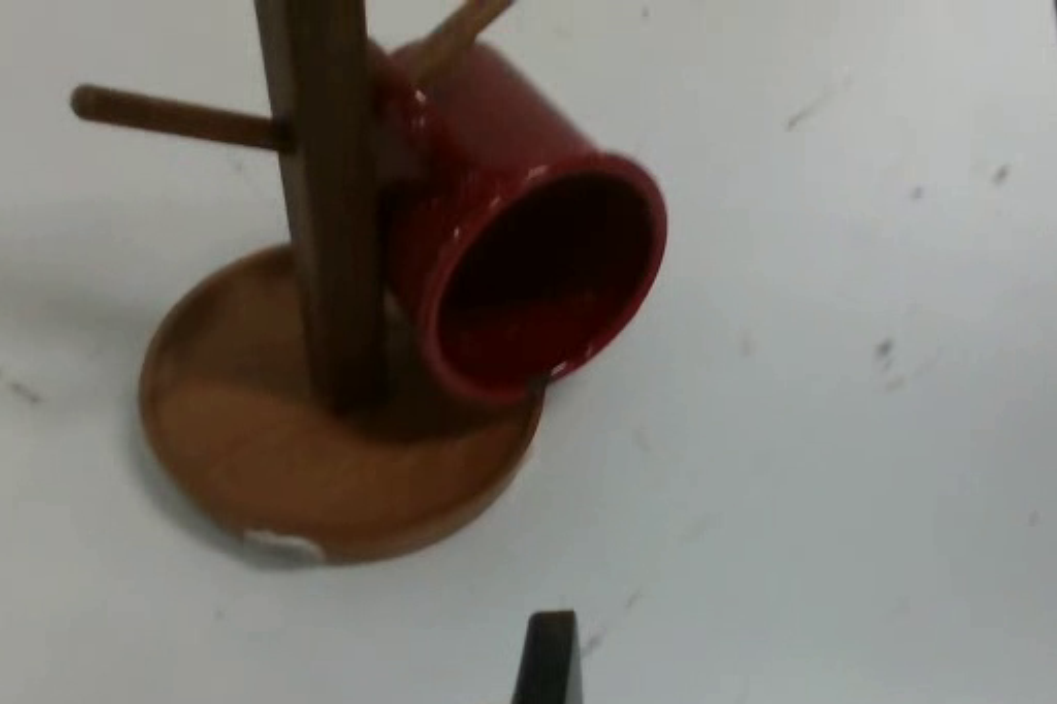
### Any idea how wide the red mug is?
The red mug: about 9.6 cm.

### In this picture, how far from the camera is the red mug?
The camera is 48.1 cm from the red mug.

